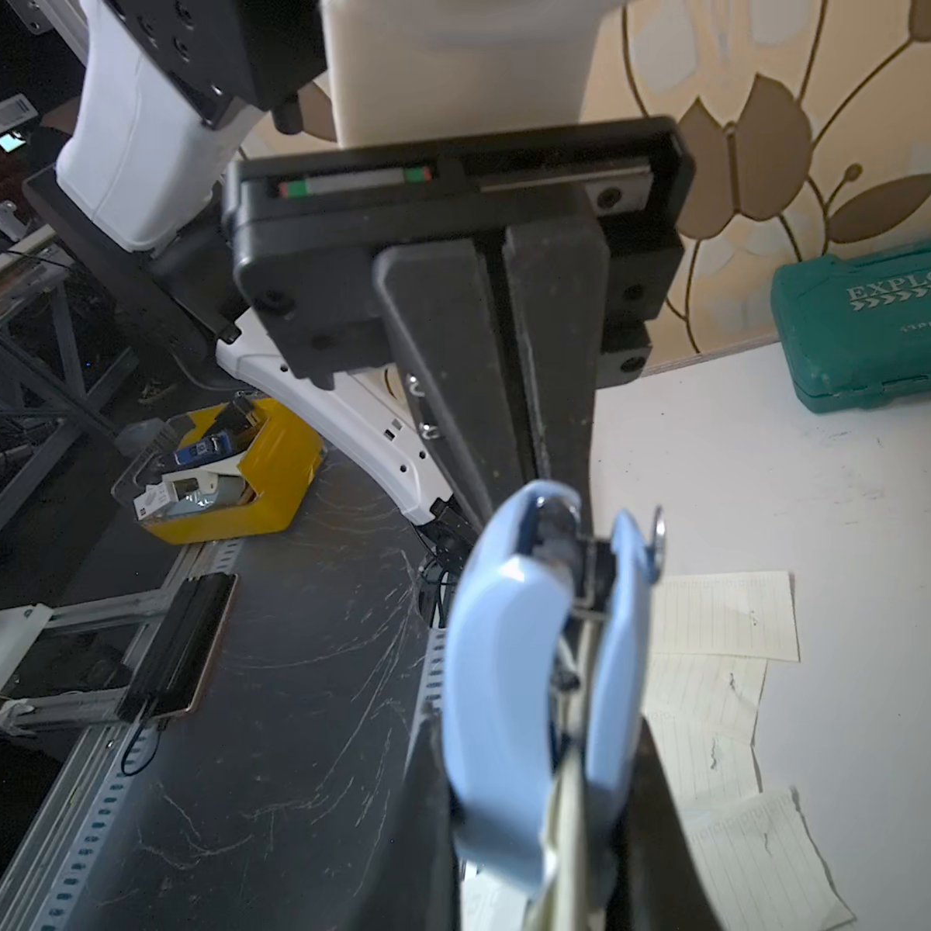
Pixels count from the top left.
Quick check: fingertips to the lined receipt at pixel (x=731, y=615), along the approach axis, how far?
About 11 inches

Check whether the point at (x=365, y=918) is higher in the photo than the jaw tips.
No

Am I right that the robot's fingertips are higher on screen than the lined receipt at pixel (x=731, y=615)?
No

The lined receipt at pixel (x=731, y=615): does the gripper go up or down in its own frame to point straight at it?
Down

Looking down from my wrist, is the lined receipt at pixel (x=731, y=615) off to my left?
No

